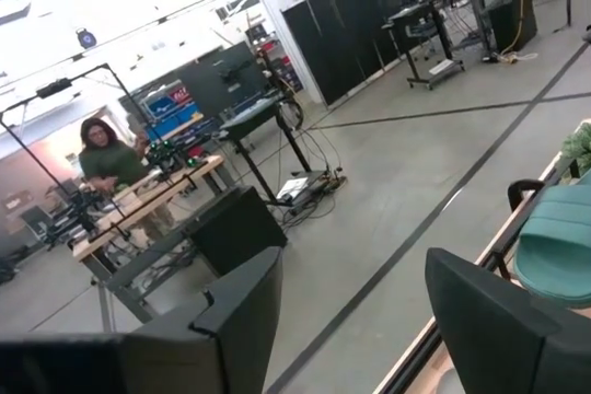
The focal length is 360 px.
Distance the end effector must still advance to draw level with the teal slides at [582, 236]?
Answer:
214 mm
left or right to line up w/ the teal slides at [582, 236]?
Answer:
Right
